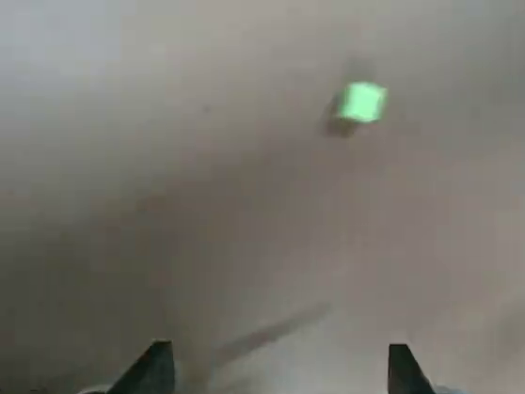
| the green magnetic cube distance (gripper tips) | 15.5 cm |
